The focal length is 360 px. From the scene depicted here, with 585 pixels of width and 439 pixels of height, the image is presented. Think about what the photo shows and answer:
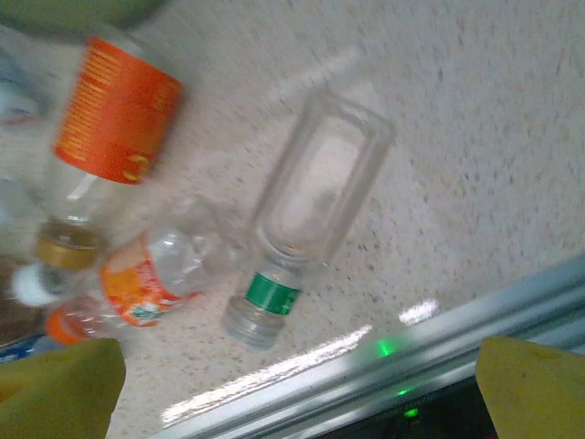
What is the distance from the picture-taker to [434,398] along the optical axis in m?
0.256

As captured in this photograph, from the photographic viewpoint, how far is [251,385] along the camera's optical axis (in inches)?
10.66

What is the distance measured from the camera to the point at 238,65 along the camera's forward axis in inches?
10.30

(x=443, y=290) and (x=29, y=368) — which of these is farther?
(x=443, y=290)

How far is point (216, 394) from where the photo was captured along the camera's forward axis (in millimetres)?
274

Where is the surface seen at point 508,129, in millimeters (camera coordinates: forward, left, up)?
(246, -149, 65)

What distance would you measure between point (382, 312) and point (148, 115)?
0.681 feet

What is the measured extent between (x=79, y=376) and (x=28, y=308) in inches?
9.78

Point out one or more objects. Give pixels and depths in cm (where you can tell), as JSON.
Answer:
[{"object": "metal rail", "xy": [439, 357], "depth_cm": 26.0}, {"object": "green neck band", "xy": [272, 294]}]

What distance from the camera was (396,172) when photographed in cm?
25.4

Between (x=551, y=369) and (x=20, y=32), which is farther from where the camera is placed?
(x=20, y=32)

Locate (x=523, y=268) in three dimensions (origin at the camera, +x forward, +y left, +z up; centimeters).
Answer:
(24.9, -16.1, -3.2)

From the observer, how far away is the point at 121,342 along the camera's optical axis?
10.99 inches

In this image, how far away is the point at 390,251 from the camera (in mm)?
257

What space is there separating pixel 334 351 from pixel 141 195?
0.187m

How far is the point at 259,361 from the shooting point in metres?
0.269

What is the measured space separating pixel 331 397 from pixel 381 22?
27.6cm

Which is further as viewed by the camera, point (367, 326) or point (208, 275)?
point (367, 326)
